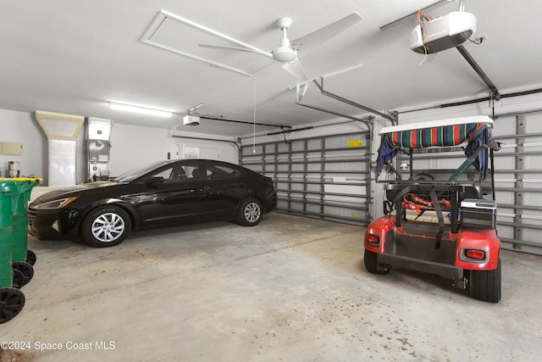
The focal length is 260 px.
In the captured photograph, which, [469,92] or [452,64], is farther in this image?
[469,92]

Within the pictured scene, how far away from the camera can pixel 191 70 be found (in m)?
3.44

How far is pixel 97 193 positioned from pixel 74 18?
2.29 m

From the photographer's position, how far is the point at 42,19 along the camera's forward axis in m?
2.26

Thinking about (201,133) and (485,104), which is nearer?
(485,104)

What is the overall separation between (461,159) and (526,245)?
5.07ft

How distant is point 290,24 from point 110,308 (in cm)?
285

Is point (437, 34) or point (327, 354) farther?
point (437, 34)

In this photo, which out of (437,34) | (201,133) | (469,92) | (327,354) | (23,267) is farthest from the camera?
(201,133)

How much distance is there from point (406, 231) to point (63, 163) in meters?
6.70

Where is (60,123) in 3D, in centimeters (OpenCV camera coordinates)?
(-465, -127, 565)

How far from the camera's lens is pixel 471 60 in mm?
2918

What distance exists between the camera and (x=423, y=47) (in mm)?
2051

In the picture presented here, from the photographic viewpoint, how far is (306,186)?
6.91m

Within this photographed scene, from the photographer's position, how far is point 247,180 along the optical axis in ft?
17.4

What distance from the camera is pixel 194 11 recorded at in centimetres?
217

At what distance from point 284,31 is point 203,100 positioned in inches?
115

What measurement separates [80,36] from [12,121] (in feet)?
15.6

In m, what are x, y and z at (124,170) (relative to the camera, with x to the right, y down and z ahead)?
(-3.95, -0.27, 6.88)

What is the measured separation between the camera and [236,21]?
2309 millimetres

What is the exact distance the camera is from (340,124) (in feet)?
20.2

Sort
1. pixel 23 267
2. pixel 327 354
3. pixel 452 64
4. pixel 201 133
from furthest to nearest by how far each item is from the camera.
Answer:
pixel 201 133, pixel 452 64, pixel 23 267, pixel 327 354

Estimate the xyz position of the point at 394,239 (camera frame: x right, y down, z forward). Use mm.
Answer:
(1344, 637, 2791)
